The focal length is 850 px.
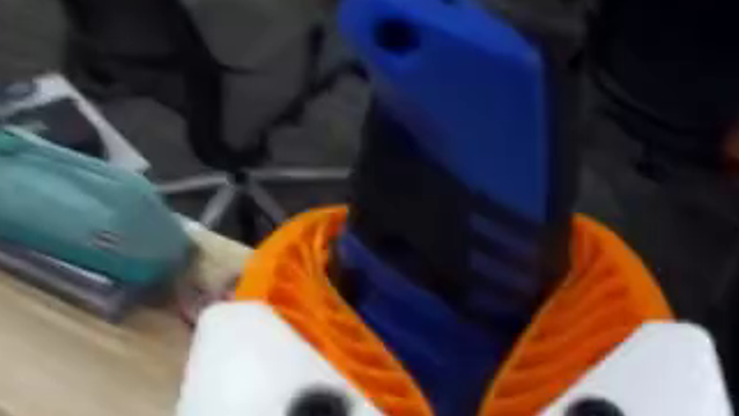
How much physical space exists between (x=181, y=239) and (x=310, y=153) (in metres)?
1.96

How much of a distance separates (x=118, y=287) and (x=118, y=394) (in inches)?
5.22

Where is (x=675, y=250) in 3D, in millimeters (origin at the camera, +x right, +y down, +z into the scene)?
(822, 115, 2222)

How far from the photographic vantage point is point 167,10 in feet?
5.50

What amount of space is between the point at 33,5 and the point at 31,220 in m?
4.00

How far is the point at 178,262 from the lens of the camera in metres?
0.91

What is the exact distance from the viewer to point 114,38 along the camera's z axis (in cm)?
191.3

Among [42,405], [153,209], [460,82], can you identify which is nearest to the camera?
[460,82]

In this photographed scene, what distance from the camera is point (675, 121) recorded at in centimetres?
186.6

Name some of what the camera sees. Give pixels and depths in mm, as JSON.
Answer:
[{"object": "screwdriver", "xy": [449, 204], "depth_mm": 167}]

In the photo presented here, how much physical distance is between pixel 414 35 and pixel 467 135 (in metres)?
0.02

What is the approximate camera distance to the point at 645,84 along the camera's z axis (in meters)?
1.97

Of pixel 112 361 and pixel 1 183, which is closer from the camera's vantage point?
pixel 112 361

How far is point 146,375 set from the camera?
0.80 metres

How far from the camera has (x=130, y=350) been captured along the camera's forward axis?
32.72 inches

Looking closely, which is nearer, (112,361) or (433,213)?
(433,213)

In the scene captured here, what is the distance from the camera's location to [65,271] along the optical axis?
897 mm

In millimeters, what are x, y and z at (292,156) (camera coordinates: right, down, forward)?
(-254, -174, 2832)
